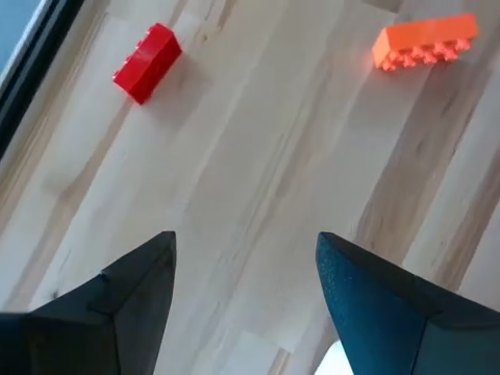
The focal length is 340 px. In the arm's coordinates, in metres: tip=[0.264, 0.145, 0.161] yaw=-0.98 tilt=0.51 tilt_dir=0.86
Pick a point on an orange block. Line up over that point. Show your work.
Orange block: at (425, 42)
Going straight down, the gripper lands at: (265, 243)
Error right in the picture ≈ 0.123 m
Error up in the picture ≈ 0.147 m
Picture right, in the arm's axes = (cos(yaw), sin(yaw)) = (cos(-0.98), sin(-0.98)) = (0.557, -0.830)
Picture up, in the arm's axes = (-sin(yaw), cos(yaw)) = (0.830, 0.557)
Move = error right × picture right + error up × picture up = 0.123 × (0.557, -0.830) + 0.147 × (0.830, 0.557) = (0.191, -0.020) m
Target = tip + move = (0.264, 0.145) + (0.191, -0.020) = (0.455, 0.125) m
Distance to move = √(0.191² + (-0.020)²) = 0.192 m
Already lined up (within 0.02 m)? 0.192 ≥ 0.02, so no
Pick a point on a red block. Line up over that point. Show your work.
Red block: at (148, 64)
Going straight down, the gripper lands at: (265, 243)
Error right in the picture ≈ -0.092 m
Error up in the picture ≈ 0.147 m
Picture right, in the arm's axes = (cos(yaw), sin(yaw)) = (cos(-0.98), sin(-0.98)) = (0.557, -0.830)
Picture up, in the arm's axes = (-sin(yaw), cos(yaw)) = (0.830, 0.557)
Move = error right × picture right + error up × picture up = -0.092 × (0.557, -0.830) + 0.147 × (0.830, 0.557) = (0.071, 0.158) m
Target = tip + move = (0.264, 0.145) + (0.071, 0.158) = (0.335, 0.303) m
Distance to move = √(0.071² + 0.158²) = 0.173 m
Already lined up (within 0.02 m)? 0.173 ≥ 0.02, so no
